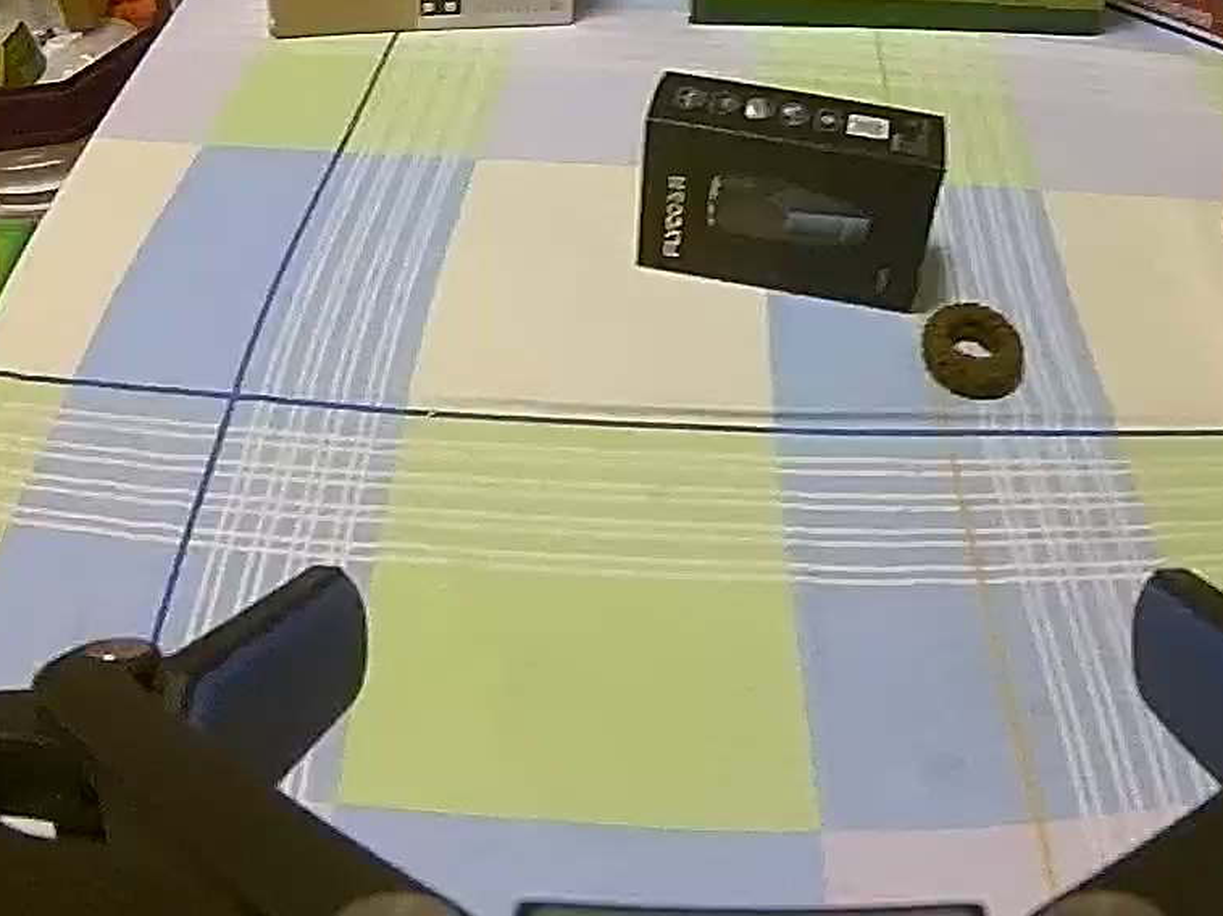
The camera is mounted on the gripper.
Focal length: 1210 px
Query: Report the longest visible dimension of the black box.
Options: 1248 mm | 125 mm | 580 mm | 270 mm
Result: 125 mm
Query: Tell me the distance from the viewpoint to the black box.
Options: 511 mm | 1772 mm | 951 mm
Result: 511 mm
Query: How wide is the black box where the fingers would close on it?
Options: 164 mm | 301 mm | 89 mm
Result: 89 mm
